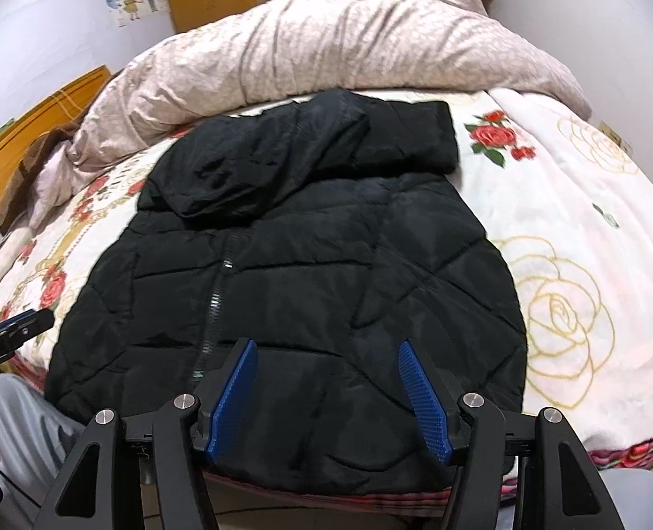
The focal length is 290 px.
how far past pixel (x=432, y=462) is pixel (x=363, y=151), depth-wise
=> 18.5 centimeters farther.
Please tell me the depth of pixel (x=340, y=238) as seen from the camera.
=> About 25.7 centimeters.
How much distance separates the camera from pixel (x=491, y=373)?
=> The camera is 15.5 centimeters from pixel (x=491, y=373).
How far does the camera sit from pixel (x=100, y=138)?
=> Its depth is about 62.1 centimeters.
What's the distance to pixel (x=381, y=415) from the camera position?
=> 15.7 centimeters from the camera.
What's the depth to pixel (x=232, y=379)?
=> Around 8.7 centimeters.
